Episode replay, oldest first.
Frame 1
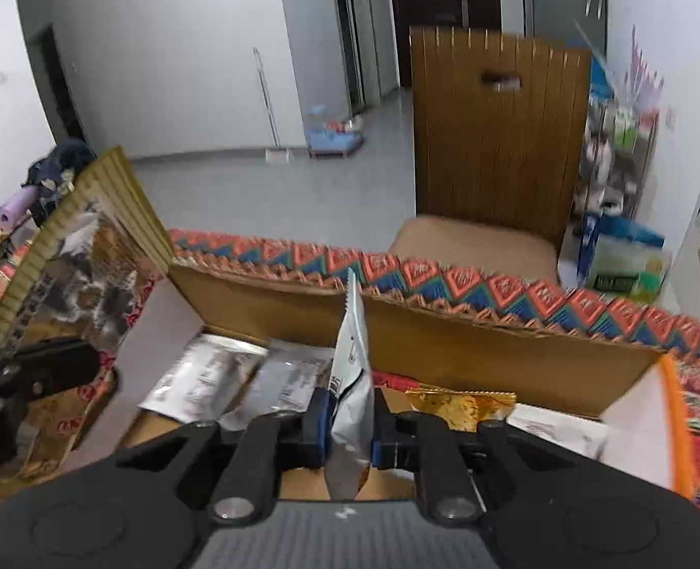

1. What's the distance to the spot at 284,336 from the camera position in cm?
23.8 centimeters
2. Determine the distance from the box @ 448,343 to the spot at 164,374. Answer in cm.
19.2 centimeters
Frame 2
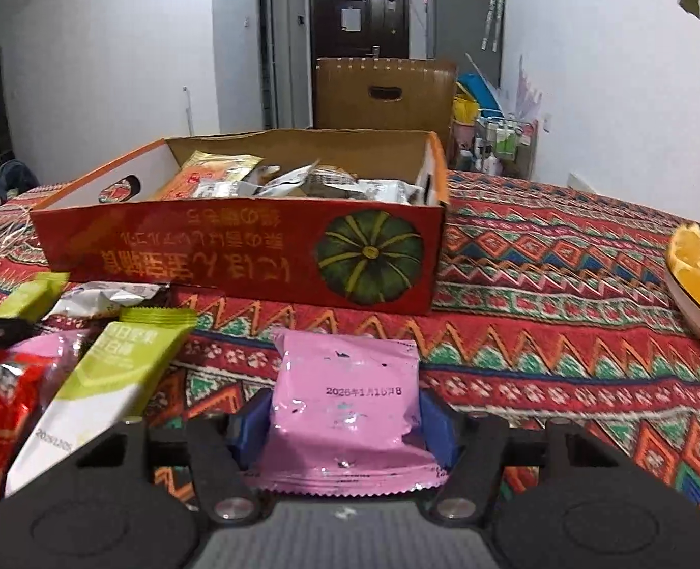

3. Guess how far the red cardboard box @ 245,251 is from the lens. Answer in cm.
21.5 centimeters
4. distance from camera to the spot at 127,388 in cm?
14.4 centimeters
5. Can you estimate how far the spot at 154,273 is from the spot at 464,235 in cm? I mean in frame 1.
74.5 centimeters
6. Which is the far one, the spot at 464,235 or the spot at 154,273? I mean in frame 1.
the spot at 464,235
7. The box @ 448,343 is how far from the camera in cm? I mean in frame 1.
19.1 centimeters
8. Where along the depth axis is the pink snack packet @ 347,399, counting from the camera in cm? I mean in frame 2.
12.6 centimeters
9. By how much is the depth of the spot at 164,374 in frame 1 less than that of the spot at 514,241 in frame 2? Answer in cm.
7.1 centimeters
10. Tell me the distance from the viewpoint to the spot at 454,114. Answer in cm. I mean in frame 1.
73.3 centimeters
